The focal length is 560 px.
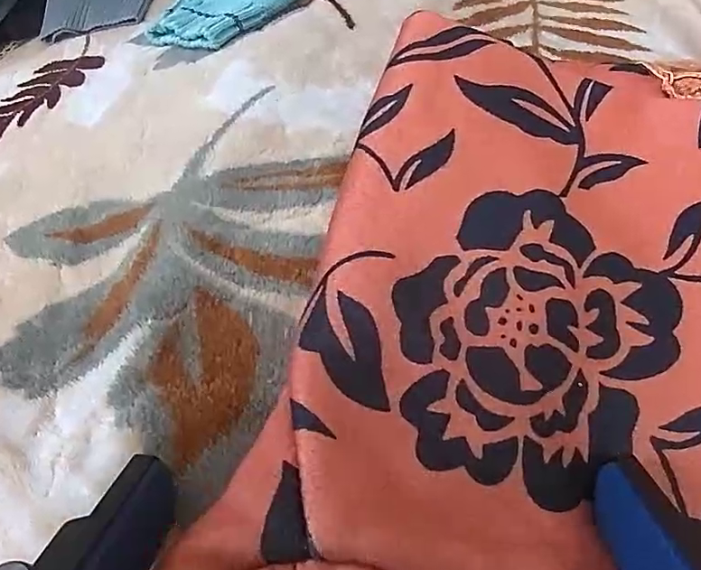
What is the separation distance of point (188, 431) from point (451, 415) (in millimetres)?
64

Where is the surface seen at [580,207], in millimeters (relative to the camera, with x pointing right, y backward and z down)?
(61, -138, -21)

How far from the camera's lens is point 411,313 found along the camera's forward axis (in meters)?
0.121

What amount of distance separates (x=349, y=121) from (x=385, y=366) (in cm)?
11.4

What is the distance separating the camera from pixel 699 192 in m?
0.134

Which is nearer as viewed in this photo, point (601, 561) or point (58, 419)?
point (601, 561)

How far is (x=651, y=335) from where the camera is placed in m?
0.117

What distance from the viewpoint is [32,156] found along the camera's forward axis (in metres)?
0.231

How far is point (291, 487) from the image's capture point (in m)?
0.098

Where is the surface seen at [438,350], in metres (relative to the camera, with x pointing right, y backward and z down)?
(0.019, -0.116, 0.014)

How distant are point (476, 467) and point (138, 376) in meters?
0.091

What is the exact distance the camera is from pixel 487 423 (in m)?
0.107

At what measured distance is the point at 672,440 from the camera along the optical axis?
10.3cm

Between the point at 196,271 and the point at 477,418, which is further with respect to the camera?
the point at 196,271

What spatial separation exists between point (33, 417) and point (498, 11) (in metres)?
0.252

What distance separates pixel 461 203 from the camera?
13.7 cm

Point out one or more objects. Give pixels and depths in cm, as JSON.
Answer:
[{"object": "leaf-print blanket", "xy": [36, 319], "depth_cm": 16.6}]

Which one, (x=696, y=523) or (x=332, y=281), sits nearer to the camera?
(x=696, y=523)
